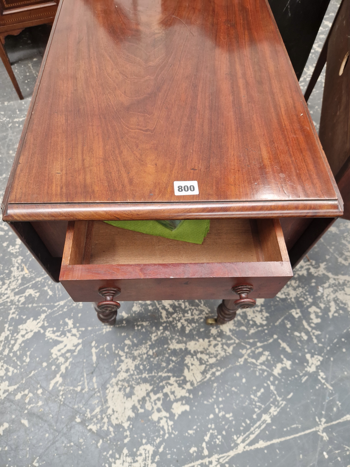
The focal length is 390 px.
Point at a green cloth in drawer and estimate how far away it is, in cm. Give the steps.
Position in the image: (158, 230)
Endpoints: (104, 221), (207, 232)
Apparent span = √((207 - 104)² + (232 - 221)²) = 104 px
True span ≈ 18.9 cm
Depth = focal length · true span / apparent span = 390 · 18.9 / 104 = 70.9 cm
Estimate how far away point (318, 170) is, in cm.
61.9
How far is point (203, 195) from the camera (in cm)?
58.6
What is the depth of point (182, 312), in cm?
93.2
